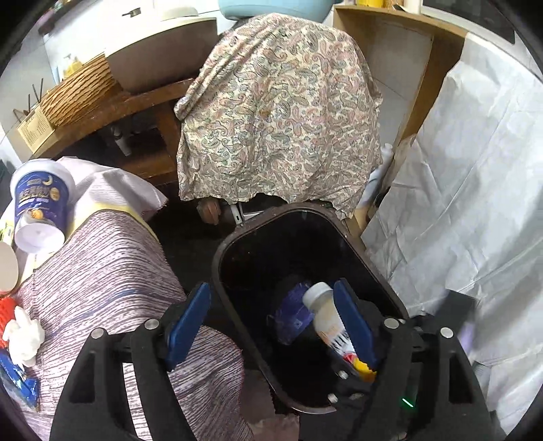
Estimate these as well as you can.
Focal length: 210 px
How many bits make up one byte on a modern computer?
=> Eight bits
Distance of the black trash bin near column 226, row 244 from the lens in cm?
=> ~30.1cm
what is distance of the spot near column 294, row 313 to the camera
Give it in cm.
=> ~42.2cm
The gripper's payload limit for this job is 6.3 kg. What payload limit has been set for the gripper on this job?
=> 6.3 kg
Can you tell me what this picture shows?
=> A robot gripper reaches over an open black bin with a white-capped bottle and a purple item inside, next to a cloth-covered surface with assorted items on it and more draped fabric behind.
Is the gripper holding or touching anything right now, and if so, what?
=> Possibly the white-capped bottle in the bin
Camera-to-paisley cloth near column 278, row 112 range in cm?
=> ~42.0cm
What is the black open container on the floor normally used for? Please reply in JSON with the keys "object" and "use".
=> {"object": "black bin", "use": "holding trash"}
